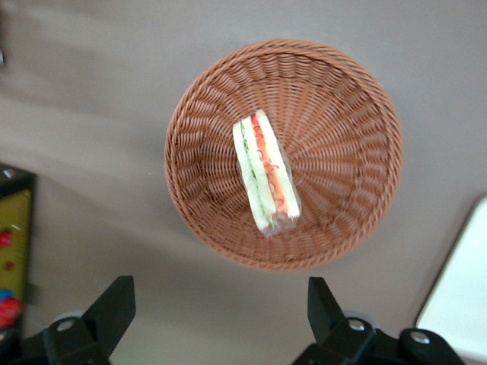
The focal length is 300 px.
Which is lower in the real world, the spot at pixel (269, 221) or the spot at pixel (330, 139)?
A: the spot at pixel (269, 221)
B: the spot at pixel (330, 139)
B
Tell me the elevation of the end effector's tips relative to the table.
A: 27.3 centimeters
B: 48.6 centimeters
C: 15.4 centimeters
A
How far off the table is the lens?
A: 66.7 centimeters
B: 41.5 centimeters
B
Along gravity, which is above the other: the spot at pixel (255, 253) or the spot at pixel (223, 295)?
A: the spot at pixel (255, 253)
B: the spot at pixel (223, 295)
A
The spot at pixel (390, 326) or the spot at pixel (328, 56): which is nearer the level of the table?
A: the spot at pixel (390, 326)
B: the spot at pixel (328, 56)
A
